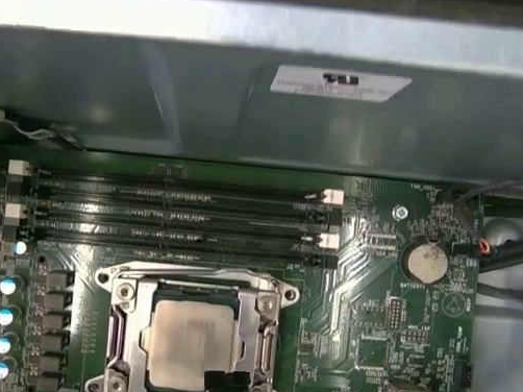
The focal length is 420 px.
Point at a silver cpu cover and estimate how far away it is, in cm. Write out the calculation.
Pixel: (168, 338)
Endpoints: (109, 333), (274, 349)
Size in the image = √((274 − 109)² + (349 − 333)²) = 166 px
Actual size ≈ 8.1 cm
Depth = focal length × actual size / size in the image = 420 × 8.1 / 166 = 20.5 cm
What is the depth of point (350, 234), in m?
0.21
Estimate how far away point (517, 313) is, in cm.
22.5
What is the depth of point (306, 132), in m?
0.15
